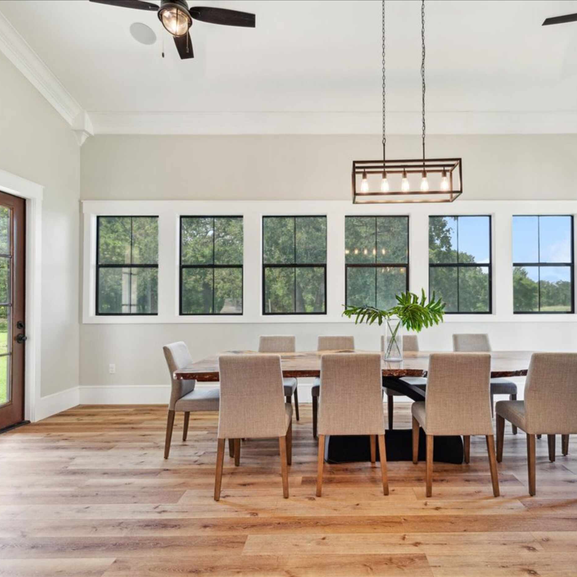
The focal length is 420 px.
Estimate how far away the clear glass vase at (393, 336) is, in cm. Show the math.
Opposite edges: (393, 317), (393, 362)
Physical span ≈ 34.3 cm
Span in pixels = 362 - 317 = 45 px
Depth = focal length · physical span / span in pixels = 420 · 34.3 / 45 = 320.1 cm
